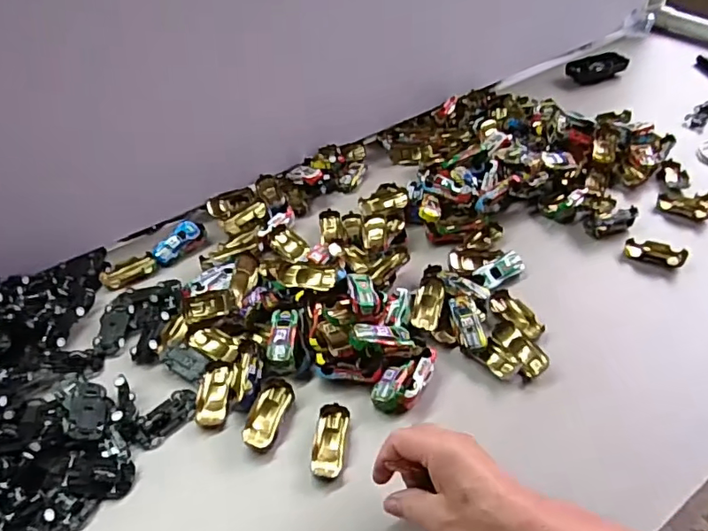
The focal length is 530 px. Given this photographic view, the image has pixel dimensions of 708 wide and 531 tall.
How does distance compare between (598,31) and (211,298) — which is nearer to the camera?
(211,298)

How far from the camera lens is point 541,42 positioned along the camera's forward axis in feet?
3.780

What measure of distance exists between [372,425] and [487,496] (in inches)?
6.43

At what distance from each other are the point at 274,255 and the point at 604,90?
0.646 meters

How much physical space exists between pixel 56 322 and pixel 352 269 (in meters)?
0.322

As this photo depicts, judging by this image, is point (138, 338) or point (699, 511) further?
point (699, 511)

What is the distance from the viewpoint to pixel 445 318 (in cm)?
55.5

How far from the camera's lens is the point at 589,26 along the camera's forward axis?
1.069m

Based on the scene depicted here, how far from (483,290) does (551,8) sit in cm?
82.9

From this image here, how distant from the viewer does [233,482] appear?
1.495 ft

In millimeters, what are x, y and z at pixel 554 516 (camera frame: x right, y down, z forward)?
(123, 154, 326)

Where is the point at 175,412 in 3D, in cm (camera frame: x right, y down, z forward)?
(-16.6, 13.8, 49.5)

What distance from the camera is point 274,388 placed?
19.63 inches

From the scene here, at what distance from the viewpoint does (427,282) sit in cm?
57.2

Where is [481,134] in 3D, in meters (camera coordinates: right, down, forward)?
(0.183, -0.187, 0.762)

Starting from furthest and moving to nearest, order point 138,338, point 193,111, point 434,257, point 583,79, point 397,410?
point 193,111, point 583,79, point 434,257, point 138,338, point 397,410

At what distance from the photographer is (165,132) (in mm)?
1298

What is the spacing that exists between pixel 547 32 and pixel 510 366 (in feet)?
2.954

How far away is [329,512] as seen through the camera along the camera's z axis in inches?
17.32

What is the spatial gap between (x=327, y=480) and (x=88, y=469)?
0.660 feet

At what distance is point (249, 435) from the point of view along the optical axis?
0.468m

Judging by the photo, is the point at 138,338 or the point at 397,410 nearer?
the point at 397,410

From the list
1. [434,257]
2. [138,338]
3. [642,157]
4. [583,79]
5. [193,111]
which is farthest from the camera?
[193,111]
